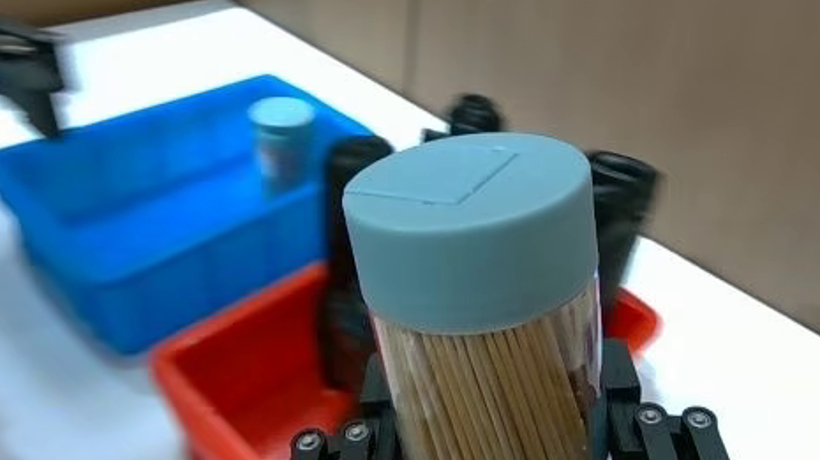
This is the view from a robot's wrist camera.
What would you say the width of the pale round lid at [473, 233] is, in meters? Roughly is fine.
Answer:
0.04 m or so.
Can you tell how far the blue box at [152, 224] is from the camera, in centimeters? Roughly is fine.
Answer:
Estimated at 55 cm.
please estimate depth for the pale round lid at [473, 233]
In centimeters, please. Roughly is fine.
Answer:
About 11 cm.
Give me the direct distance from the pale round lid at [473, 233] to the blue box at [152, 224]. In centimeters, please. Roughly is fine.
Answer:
Best guess: 51 cm.
